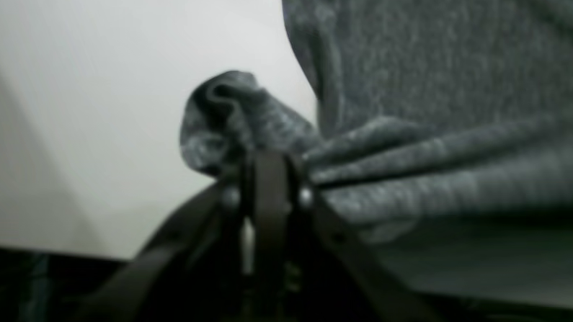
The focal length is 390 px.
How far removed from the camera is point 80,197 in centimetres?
20.4

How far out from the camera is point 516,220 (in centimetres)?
19.3

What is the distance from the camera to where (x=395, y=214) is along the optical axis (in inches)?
6.30

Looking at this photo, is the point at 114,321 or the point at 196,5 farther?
the point at 196,5

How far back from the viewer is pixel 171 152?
0.21m

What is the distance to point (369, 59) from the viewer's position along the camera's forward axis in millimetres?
225

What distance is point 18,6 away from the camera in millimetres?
209

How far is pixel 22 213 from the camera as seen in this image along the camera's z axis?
0.661 ft

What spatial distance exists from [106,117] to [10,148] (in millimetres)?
55

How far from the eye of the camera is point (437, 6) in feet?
0.76

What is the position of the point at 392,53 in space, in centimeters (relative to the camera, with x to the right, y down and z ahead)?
(5.7, -5.8, 22.7)

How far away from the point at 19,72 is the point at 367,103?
18.9 centimetres

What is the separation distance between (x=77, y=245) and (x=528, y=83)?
10.28 inches

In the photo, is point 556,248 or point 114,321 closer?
point 114,321

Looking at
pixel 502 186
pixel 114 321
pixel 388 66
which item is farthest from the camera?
pixel 388 66

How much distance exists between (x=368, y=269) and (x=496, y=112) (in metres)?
0.18

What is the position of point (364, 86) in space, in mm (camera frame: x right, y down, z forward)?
(42, -40, 221)

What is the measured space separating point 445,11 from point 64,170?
22.6cm

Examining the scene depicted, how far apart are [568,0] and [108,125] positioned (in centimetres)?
26.2

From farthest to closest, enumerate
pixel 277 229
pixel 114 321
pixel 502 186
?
1. pixel 502 186
2. pixel 277 229
3. pixel 114 321

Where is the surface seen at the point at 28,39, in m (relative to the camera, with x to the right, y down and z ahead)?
(-0.140, -0.066, 0.209)

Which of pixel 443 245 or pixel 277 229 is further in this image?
pixel 443 245

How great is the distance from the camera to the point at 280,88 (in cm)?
21.6
